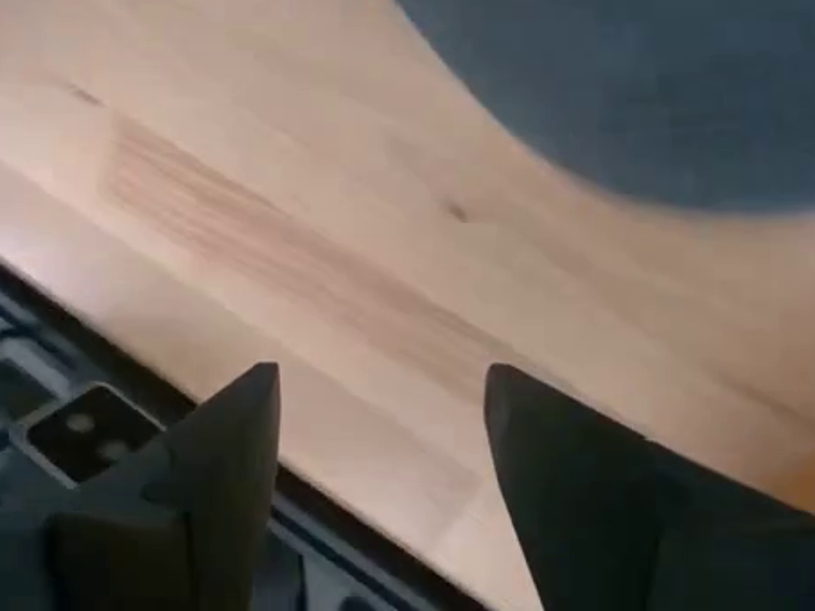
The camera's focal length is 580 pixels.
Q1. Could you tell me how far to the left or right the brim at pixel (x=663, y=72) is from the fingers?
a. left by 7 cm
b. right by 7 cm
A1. b

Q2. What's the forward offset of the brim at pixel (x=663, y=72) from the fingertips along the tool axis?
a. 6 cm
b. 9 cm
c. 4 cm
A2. a

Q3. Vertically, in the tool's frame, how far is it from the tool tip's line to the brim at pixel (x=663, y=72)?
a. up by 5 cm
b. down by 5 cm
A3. a

